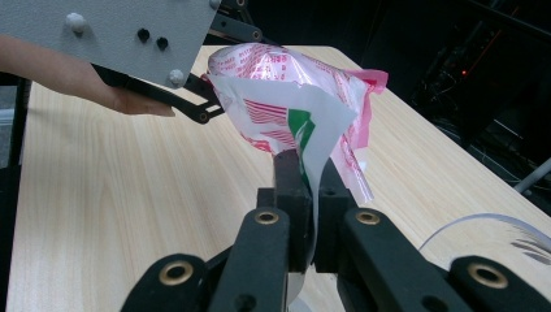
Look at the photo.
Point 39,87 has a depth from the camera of 0.367 m.
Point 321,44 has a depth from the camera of 1.558 m.
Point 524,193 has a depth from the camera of 1.443 m.
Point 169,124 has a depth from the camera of 0.371 m.
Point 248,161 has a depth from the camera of 0.350 m.
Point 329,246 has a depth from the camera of 0.081 m.
